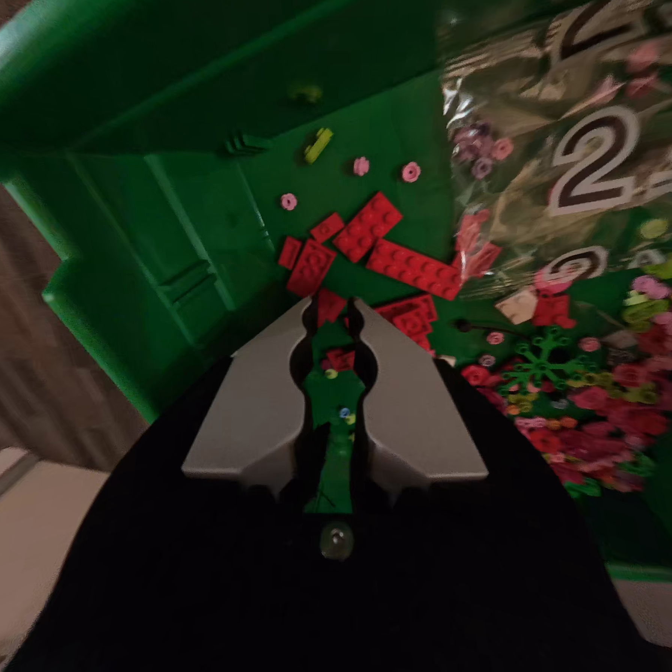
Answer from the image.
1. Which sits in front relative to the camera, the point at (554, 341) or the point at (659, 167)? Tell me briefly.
The point at (659, 167), by the look of it.
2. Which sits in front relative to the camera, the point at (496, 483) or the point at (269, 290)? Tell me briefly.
The point at (496, 483), by the look of it.
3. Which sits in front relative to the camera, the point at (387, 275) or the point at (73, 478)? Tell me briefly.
The point at (387, 275), by the look of it.
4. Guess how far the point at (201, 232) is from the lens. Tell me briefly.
Somewhere near 0.115 m.
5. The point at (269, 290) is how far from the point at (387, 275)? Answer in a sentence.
The distance is about 0.061 m.
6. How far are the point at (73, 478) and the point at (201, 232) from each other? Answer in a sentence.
The distance is about 3.009 m.
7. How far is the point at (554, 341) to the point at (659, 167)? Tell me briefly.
Best guess: 0.080 m.
